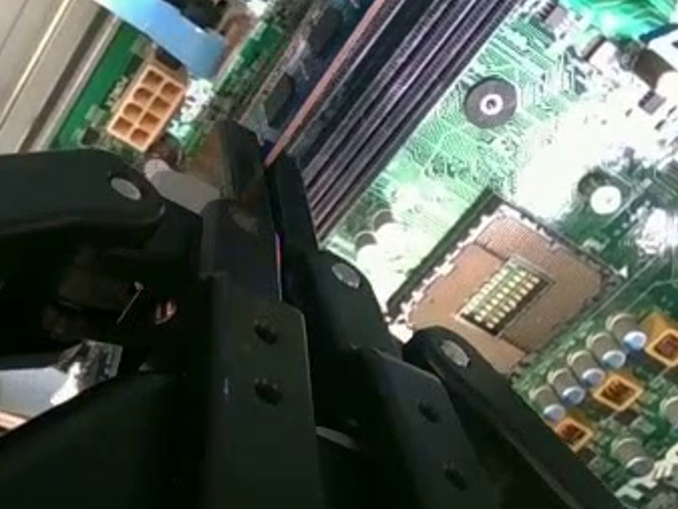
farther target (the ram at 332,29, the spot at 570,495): The ram at 332,29
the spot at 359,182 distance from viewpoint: 18.8 centimeters
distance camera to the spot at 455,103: 18.7 centimeters
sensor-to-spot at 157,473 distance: 7.6 centimeters
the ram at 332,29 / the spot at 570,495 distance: 10.6 centimeters
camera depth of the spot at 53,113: 18.3 centimeters
